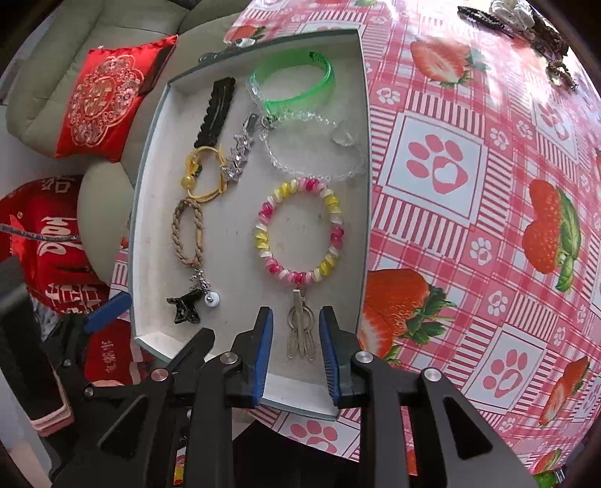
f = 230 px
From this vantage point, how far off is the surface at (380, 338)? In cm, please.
About 14.7 cm from the camera.

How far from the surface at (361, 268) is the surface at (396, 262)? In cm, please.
Around 2.5 cm, point to point.

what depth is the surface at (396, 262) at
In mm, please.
Estimated at 144 mm.

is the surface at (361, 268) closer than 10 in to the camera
Yep

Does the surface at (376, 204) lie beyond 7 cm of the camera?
Yep

